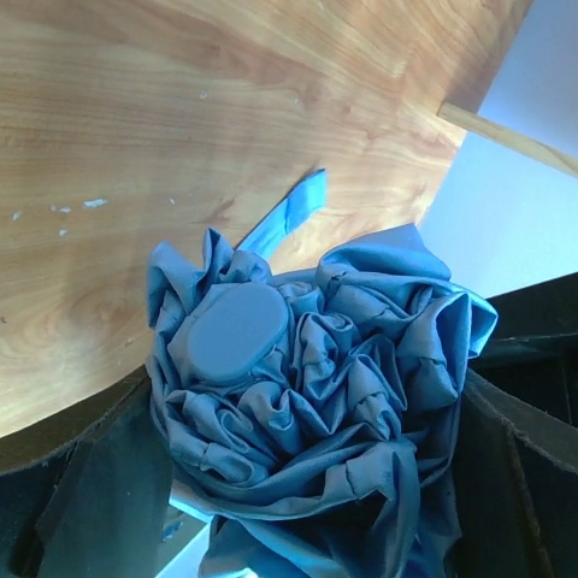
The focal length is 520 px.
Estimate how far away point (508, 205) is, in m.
0.692
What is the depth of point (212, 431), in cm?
9.8
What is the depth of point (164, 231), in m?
0.200
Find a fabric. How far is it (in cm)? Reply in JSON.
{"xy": [305, 414], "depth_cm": 10.0}
